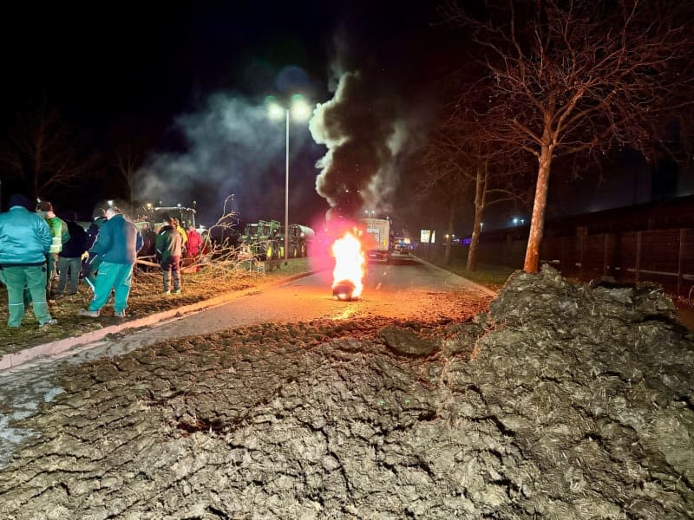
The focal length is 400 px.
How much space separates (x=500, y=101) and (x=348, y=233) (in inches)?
290

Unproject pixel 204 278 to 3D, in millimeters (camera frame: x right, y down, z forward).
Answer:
(-4710, 616, 13320)

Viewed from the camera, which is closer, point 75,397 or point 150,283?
point 75,397

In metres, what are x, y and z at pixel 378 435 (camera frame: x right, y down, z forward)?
(0.24, 1.35, 3.10)

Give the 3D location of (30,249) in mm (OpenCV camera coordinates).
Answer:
(-4579, -157, 5844)

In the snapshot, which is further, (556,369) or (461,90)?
(461,90)

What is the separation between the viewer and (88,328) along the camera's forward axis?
6.13 metres

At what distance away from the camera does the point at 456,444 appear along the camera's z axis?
9.62 feet

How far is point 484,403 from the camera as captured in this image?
11.1ft

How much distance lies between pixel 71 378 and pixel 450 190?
23.9 m

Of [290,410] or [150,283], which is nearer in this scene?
[290,410]

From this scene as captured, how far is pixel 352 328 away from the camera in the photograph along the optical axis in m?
6.76

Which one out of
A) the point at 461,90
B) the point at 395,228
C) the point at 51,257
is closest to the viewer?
the point at 51,257

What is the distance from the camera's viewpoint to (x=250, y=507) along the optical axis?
97.3 inches

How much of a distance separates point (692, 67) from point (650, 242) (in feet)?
15.8

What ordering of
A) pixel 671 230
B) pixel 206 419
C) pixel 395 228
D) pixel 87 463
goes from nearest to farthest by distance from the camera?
pixel 87 463
pixel 206 419
pixel 671 230
pixel 395 228

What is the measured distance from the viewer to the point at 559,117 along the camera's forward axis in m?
13.1

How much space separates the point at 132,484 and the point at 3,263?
4831 mm

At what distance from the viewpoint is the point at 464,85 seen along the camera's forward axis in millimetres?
14227

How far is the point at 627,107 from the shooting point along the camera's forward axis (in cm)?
1111

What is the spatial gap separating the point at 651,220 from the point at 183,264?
17385mm

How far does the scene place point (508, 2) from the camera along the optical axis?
11742 mm

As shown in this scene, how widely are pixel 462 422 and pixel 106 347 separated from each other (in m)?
4.96
